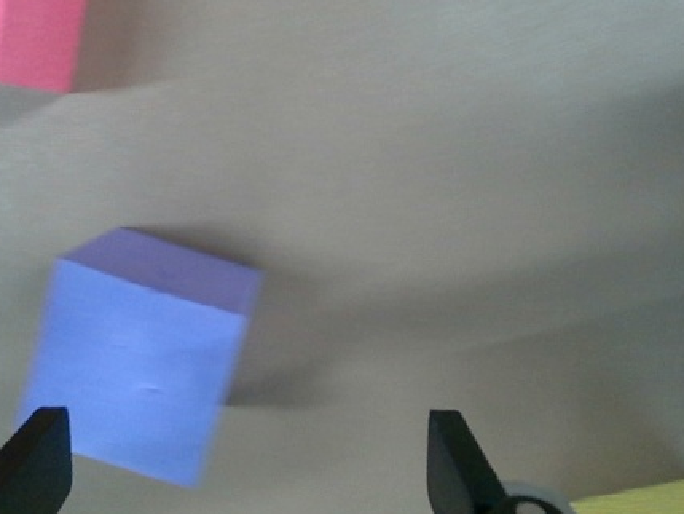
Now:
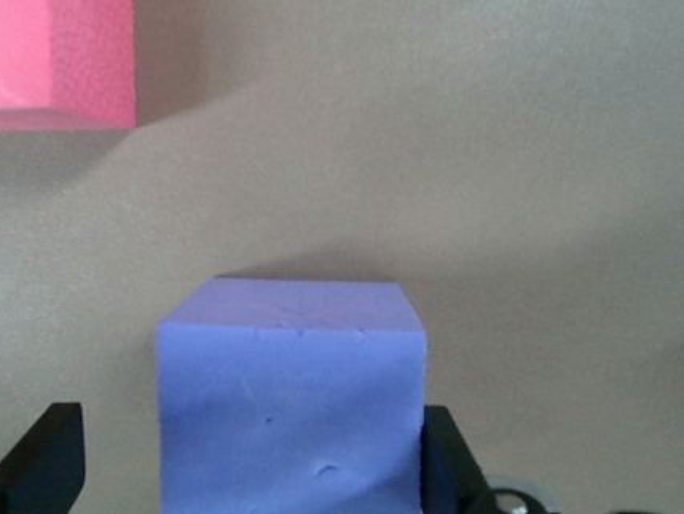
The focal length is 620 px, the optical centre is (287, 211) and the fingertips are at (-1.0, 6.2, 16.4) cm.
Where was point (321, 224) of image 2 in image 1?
[203, 206]
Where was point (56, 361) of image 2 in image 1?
out of view
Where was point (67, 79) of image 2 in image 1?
[10, 58]
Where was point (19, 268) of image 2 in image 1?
out of view
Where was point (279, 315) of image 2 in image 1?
[150, 274]
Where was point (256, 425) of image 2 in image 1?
[109, 348]
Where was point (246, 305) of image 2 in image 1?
[129, 259]
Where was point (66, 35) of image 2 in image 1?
[15, 26]
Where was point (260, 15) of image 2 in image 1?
[189, 27]
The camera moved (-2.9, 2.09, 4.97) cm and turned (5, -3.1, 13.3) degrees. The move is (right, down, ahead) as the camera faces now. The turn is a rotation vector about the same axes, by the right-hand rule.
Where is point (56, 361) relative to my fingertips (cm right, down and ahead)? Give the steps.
Match in image 1: out of view, so can't triangulate
Depth ≈ 20.3 cm
Right of the camera = (x - centre x) * depth / focal length = (56 - 287) * 20.3 / 620 = -7.6 cm
Down from the camera = (y - centre y) * depth / focal length = (361 - 211) * 20.3 / 620 = 4.9 cm
From the fingertips = (right, down, depth) - fingertips = (-7.6, 4.9, 20.3) - (-1.0, 6.2, 16.4) = (-6.6, -1.3, 3.9) cm
Between the fingers? no
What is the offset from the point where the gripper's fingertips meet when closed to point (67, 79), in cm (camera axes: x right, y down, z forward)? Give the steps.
Match in image 1: (10, 58)
Lens distortion: small
Without the rotation = (10, 58) rotated by (-5, 3.1, -13.3) degrees = (32, 178)
Parallax in y = 178 - 79 = 99 px
Pixels from centre = 178 - 211 = -33 px
Depth = (focal length * move down - pixels from centre * move ahead) / parallax = (620 * 2.09 - (-33) * 4.97) / 99 = (1295.8 - (-164.01)) / 99 = 1459.81 / 99 = 14.7 cm
Right of the camera = (x - centre x) * depth / focal length = (67 - 287) * 14.7 / 620 = -5.2 cm
Down from the camera = (y - centre y) * depth / focal length = (79 - 211) * 14.7 / 620 = -3.1 cm
From the fingertips = (right, down, depth) - fingertips = (-5.2, -3.1, 14.7) - (-1.0, 6.2, 16.4) = (-4.2, -9.3, -1.7) cm
Between the fingers? no
